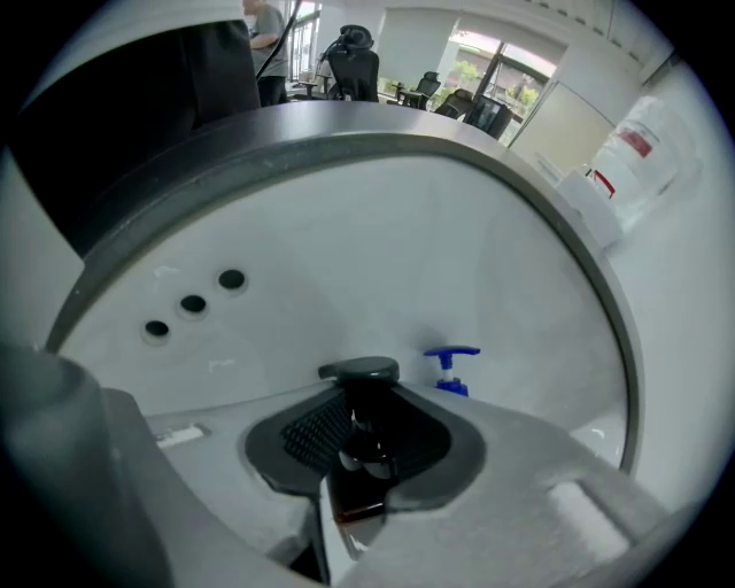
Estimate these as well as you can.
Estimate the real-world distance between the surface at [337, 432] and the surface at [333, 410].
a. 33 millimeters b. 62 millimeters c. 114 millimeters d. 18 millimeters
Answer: d. 18 millimeters
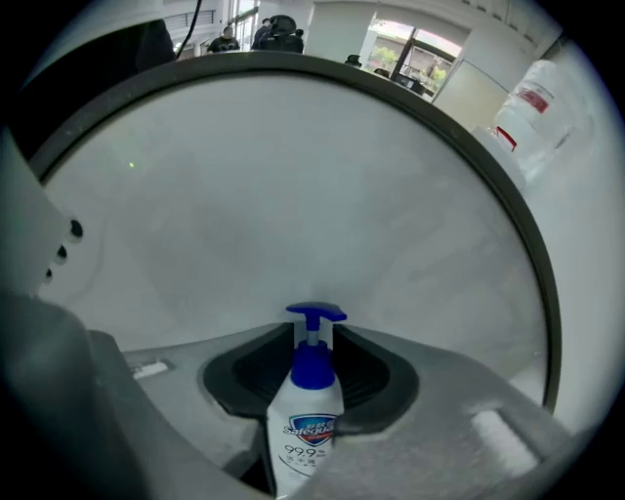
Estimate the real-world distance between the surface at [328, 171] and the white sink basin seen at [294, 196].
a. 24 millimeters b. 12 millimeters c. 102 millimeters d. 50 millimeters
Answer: a. 24 millimeters
